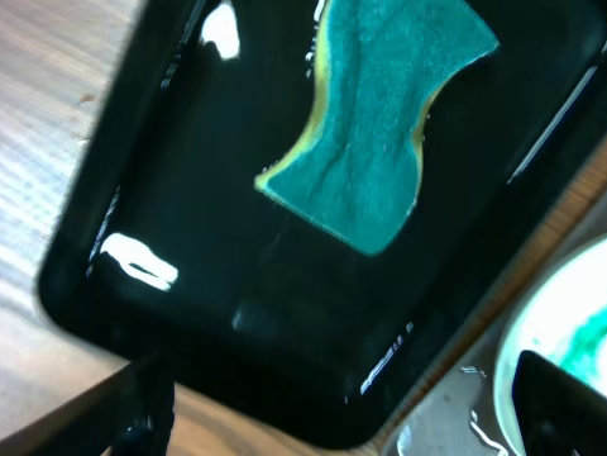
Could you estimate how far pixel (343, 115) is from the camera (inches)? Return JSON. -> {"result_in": 6.9}
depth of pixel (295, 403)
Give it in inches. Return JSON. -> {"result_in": 9.6}
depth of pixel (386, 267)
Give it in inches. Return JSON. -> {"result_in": 8.9}
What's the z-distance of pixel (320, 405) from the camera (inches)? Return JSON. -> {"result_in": 9.8}
